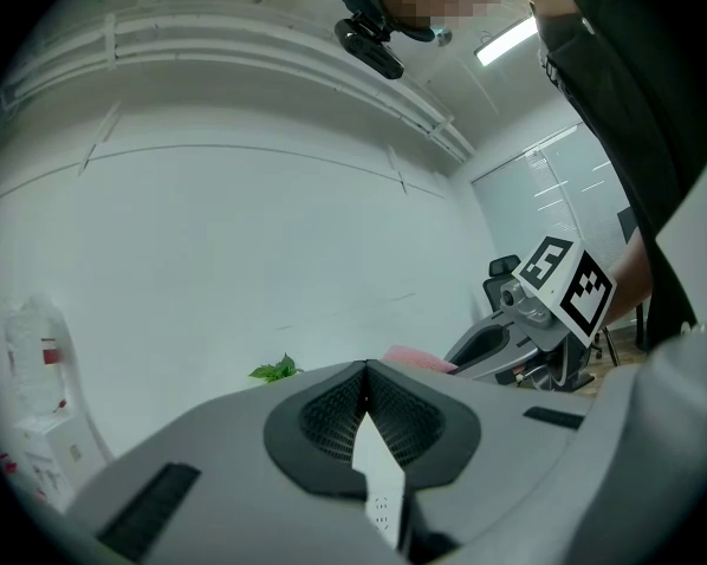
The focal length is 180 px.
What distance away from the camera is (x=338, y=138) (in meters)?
1.335

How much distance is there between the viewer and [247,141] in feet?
2.950

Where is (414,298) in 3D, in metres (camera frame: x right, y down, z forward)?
(0.473, 0.126, 1.342)

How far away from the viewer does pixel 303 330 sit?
0.871m

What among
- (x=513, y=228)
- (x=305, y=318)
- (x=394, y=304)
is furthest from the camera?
(x=513, y=228)

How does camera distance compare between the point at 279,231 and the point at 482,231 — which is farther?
the point at 482,231

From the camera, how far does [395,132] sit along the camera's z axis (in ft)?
6.364

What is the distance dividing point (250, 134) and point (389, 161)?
4.443 feet

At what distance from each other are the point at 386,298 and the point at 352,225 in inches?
21.68

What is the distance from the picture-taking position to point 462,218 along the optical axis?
2.317 m

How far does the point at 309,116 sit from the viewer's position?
48.25 inches

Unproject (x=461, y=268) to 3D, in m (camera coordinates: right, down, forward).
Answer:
(1.267, -0.154, 1.892)

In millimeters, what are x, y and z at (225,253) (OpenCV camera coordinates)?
(-616, -135, 752)

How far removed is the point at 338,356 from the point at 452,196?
2.686 metres

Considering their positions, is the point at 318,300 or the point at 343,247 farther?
the point at 343,247

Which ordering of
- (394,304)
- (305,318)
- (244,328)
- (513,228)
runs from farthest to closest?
(513,228) > (394,304) > (305,318) > (244,328)

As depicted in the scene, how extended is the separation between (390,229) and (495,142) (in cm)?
233.7

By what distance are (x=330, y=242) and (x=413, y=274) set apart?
0.727 metres

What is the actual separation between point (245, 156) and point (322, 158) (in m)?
0.555

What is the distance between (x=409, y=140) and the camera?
2.104 metres

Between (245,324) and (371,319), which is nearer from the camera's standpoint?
(245,324)

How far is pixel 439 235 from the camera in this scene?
177.5 centimetres

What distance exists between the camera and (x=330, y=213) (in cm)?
111.3
